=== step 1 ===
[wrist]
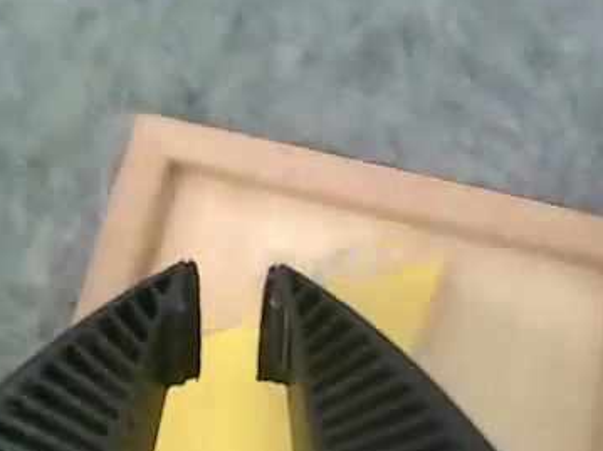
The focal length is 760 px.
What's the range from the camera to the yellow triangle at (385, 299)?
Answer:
17.2 cm
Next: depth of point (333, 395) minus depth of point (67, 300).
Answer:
-7.2 cm
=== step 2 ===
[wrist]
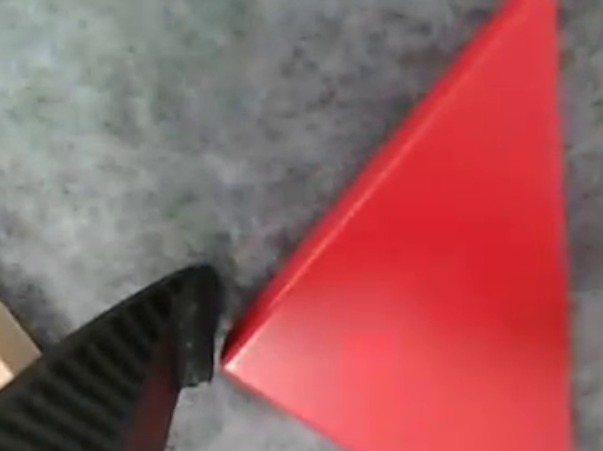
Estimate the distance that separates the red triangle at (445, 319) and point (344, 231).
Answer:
1.9 cm
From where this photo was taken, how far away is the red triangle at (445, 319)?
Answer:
10.6 cm
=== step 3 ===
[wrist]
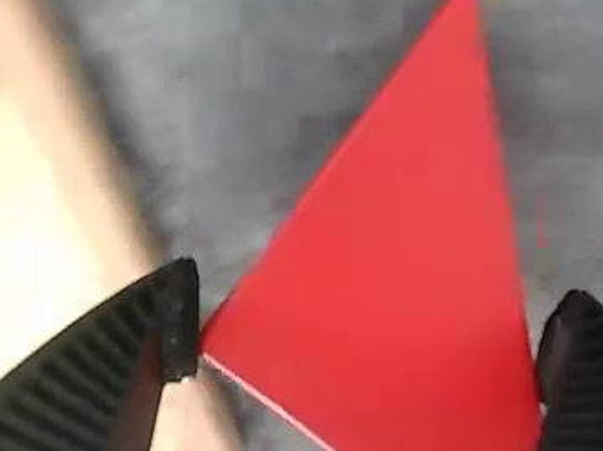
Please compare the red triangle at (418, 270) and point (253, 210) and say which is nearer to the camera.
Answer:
the red triangle at (418, 270)
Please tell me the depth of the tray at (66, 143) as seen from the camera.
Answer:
12.2 cm
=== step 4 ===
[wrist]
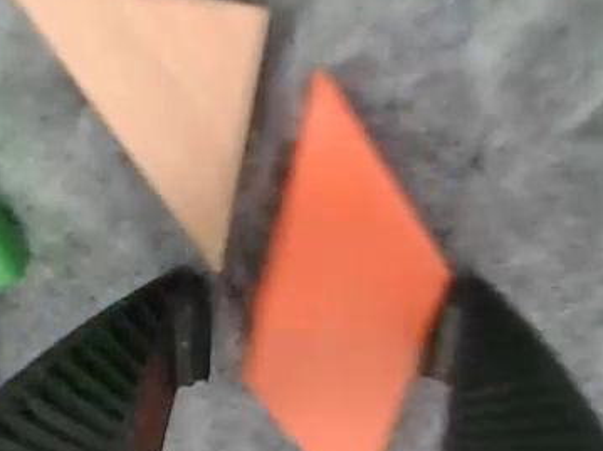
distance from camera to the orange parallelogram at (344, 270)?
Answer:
10.9 cm
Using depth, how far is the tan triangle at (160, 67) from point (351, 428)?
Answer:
6.5 cm
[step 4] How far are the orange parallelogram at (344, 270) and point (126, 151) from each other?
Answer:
3.5 cm
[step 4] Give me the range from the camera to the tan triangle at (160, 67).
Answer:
9.1 cm
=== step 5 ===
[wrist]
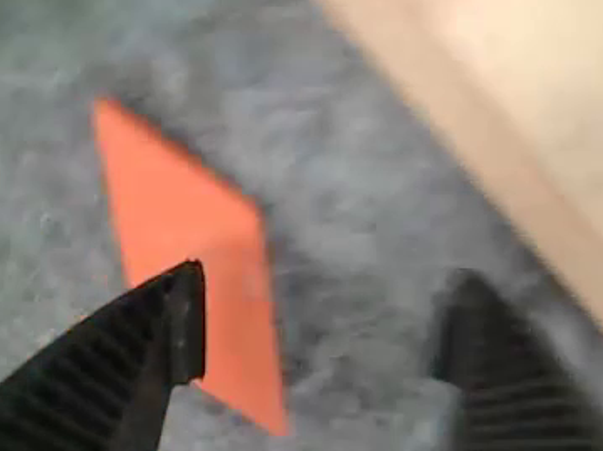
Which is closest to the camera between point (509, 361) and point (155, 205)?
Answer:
point (509, 361)
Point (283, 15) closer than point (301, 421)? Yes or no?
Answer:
yes
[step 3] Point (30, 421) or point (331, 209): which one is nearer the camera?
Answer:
point (30, 421)
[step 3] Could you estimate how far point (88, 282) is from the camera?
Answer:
14.5 cm
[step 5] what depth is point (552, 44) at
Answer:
14.1 cm
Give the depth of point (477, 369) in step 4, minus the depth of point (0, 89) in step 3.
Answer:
-2.2 cm
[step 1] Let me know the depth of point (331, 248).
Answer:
17.5 cm
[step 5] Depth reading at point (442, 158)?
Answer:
14.7 cm
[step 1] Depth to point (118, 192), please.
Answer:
17.3 cm
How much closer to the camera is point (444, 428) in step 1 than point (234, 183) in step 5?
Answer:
4.8 cm
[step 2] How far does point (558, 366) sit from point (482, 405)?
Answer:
1.2 cm
